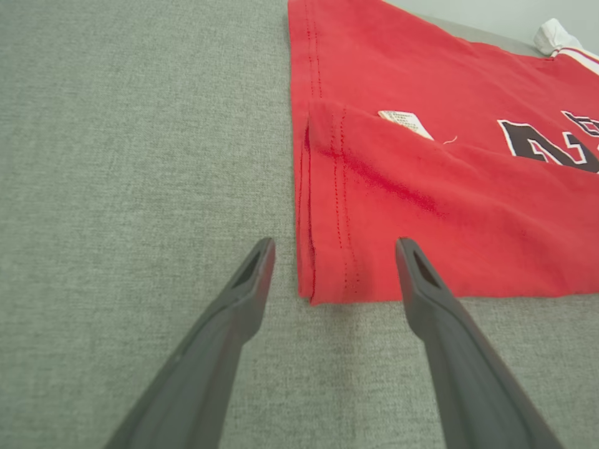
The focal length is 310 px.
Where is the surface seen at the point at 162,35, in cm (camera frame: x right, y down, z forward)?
(-8.3, -11.4, 18.5)

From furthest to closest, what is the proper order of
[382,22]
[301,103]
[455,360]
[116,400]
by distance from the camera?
[382,22] > [301,103] > [116,400] > [455,360]

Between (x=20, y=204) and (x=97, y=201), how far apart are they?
30 mm

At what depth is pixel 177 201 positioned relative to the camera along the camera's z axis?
0.14 meters

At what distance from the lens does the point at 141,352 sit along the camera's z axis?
0.12 metres

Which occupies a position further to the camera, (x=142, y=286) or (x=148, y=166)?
(x=148, y=166)

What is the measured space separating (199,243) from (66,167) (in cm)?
7.0

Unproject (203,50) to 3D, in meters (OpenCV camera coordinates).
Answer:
(-0.058, -0.104, 0.182)

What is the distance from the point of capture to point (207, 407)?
0.06 meters

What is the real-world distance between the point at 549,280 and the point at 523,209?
0.129 feet

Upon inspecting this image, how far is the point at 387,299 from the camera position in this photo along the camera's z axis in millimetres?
128

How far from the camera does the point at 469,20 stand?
0.42 metres

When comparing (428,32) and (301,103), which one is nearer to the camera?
(301,103)

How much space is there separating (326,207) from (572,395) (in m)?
0.15

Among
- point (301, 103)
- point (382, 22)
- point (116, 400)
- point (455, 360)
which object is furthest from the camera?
point (382, 22)

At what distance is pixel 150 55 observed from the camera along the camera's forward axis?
175 mm

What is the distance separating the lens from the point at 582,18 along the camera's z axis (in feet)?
1.31

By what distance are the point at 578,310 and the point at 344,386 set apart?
13.3 cm

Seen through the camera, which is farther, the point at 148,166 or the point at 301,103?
the point at 301,103

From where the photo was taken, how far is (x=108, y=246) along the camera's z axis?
0.421 ft

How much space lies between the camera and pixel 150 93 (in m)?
0.16

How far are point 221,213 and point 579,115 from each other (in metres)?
0.29

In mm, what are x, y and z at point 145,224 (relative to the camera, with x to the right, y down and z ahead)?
(-64, 0, 133)
